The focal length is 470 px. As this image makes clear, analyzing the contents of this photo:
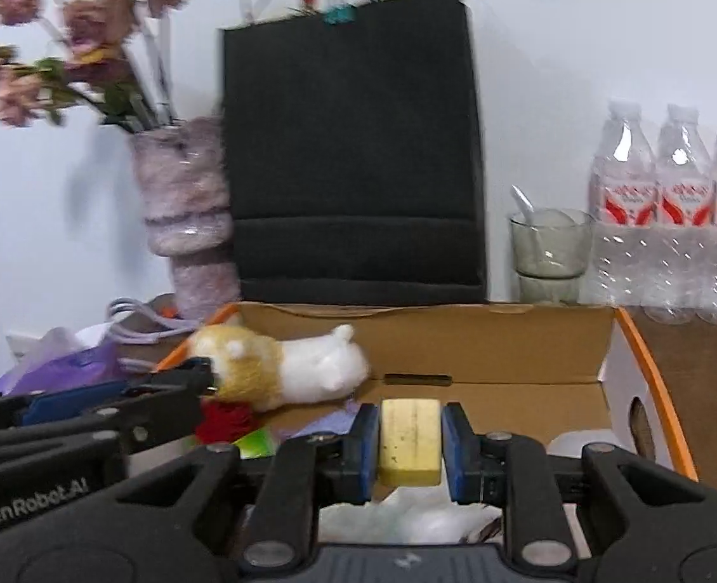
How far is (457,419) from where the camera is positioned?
0.378ft

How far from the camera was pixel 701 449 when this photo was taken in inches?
9.95

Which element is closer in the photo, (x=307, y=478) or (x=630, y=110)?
(x=307, y=478)

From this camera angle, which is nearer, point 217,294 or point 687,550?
point 687,550

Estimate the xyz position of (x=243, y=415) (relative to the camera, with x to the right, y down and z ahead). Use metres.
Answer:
(-0.083, 0.088, 0.325)

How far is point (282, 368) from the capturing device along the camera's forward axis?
34.6cm

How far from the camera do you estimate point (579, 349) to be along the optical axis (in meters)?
0.335

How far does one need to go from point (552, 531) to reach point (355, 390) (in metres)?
0.332

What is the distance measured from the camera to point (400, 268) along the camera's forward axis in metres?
0.430

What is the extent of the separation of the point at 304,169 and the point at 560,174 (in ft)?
0.859

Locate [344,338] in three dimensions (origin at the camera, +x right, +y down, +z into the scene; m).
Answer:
(-0.010, 0.036, 0.356)

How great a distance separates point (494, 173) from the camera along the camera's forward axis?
47.5 centimetres

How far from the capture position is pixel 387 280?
440mm

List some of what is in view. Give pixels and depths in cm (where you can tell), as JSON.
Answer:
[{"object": "plush toy", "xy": [288, 364], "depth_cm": 34.7}, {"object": "glass cup", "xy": [548, 246]}, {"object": "small yellow block", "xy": [410, 443], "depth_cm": 11.9}, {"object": "box", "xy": [650, 380], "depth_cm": 23.4}]

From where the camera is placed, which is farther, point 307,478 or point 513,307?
point 513,307

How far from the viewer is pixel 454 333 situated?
0.360 m

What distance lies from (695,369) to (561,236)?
17.7 centimetres

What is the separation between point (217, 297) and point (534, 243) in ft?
1.174
